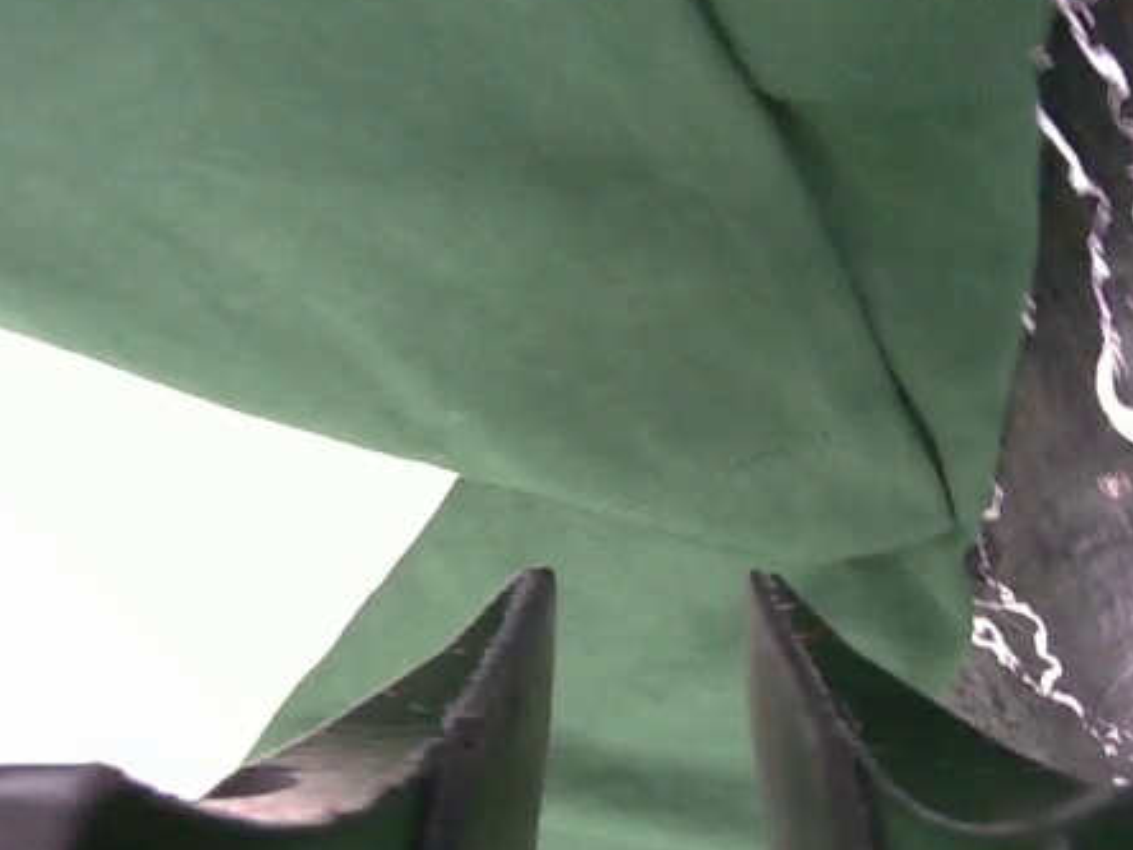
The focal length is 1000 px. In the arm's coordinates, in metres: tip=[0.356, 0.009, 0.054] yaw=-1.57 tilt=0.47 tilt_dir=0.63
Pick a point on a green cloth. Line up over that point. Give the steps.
Green cloth: at (588, 185)
Where the gripper would land: (703, 483)
Offset right in the image ≈ -0.019 m
Offset up in the image ≈ 0.052 m
Image right, in the arm's axes = (cos(yaw), sin(yaw)) = (cos(-1.57), sin(-1.57)) = (0.001, -1.000)
Image up, in the arm's axes = (-sin(yaw), cos(yaw)) = (1.000, 0.001)
Move = offset right · image right + offset up · image up = -0.019 · (0.001, -1.000) + 0.052 · (1.000, 0.001) = (0.052, 0.019) m
Goal = tip + move = (0.356, 0.009) + (0.052, 0.019) = (0.408, 0.028) m
Distance to move = √(0.052² + 0.019²) = 0.055 m
Lined up before moving (within 0.02 m)? 0.055 ≥ 0.02, so no
